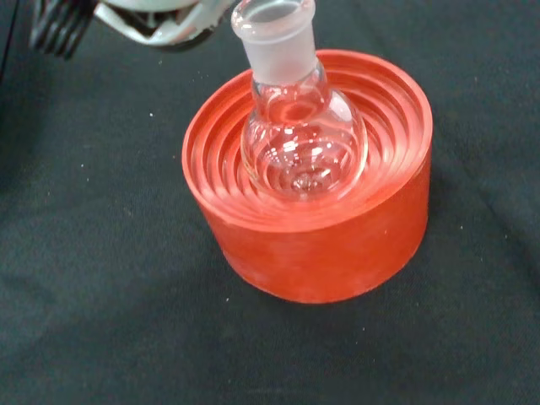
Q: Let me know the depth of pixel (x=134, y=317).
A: 8.5 in.
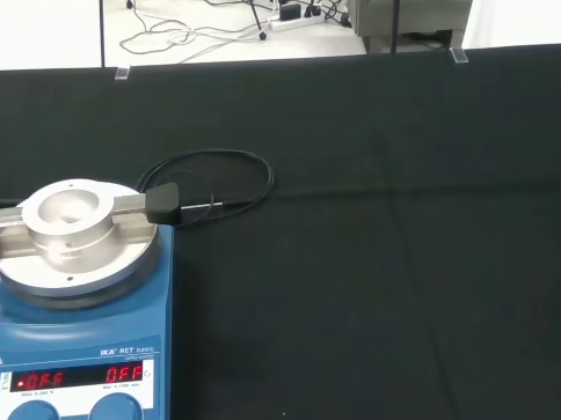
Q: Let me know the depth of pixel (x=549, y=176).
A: 32.6 in.
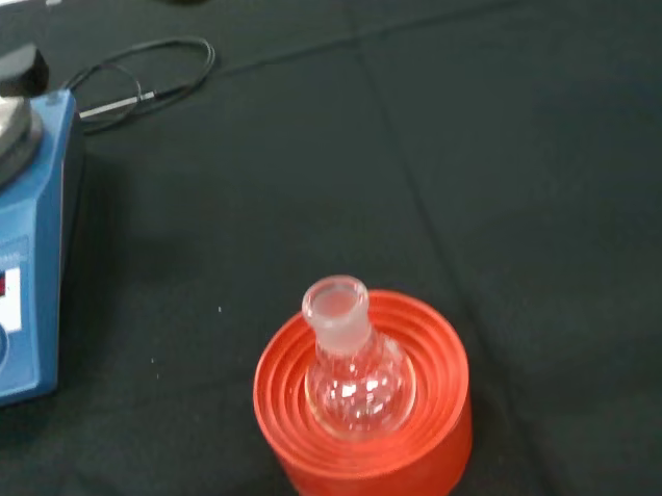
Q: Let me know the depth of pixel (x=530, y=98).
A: 19.0 in.
